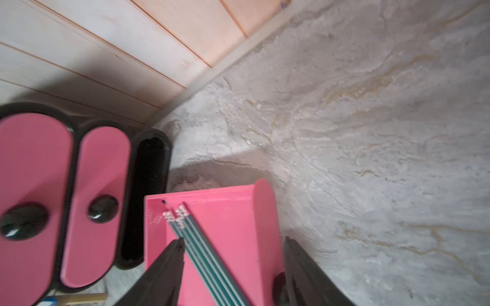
- fingertip approach offset of the pink drawer tray at x=233, y=213: 9.2 cm.
- the pink drawer tray at x=233, y=213 lateral offset from jaws: Left: 0.3 cm.
